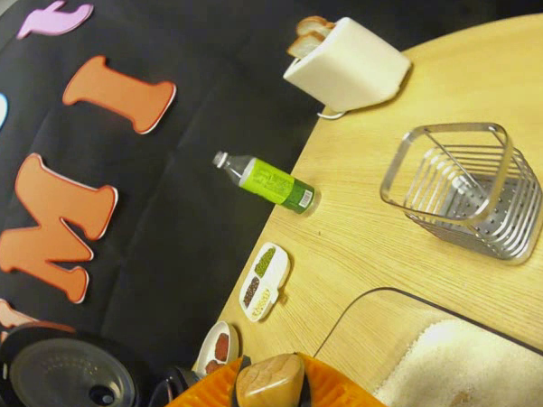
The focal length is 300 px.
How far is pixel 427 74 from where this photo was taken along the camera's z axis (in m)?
0.381

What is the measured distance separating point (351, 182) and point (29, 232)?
79.3cm

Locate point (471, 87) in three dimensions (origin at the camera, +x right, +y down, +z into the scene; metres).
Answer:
(0.256, -0.179, 0.280)

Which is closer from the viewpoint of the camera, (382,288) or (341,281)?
(382,288)

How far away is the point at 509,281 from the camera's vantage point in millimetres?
161

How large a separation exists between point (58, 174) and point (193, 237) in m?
0.417

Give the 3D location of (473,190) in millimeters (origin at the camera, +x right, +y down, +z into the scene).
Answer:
(190, -19, 224)

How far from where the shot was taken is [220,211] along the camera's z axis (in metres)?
0.747

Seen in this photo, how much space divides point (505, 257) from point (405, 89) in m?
0.380

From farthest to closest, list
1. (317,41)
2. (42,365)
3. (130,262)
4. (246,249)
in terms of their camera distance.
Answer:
(246,249) → (130,262) → (317,41) → (42,365)

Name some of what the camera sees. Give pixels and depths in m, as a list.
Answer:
- green bottle [270, 182]: 0.497 m

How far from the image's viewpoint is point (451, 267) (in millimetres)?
224

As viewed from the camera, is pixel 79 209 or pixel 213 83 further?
pixel 213 83

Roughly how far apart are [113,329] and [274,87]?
91.1 cm

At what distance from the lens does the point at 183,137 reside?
2.276ft

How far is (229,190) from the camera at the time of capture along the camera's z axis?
0.748 meters

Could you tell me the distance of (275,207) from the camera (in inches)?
30.58

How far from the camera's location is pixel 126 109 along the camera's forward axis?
2.089 feet
